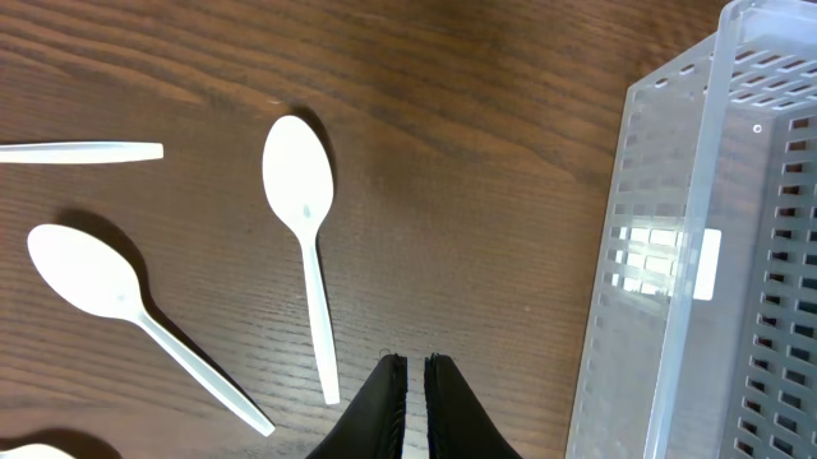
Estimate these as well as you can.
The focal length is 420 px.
Swiping the white handle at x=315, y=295 toward the gripper: left or right, from the camera's view?
Answer:
Right.
Is a left pan the correct fix for the container at x=696, y=383 being off-centre?
Answer:
No.
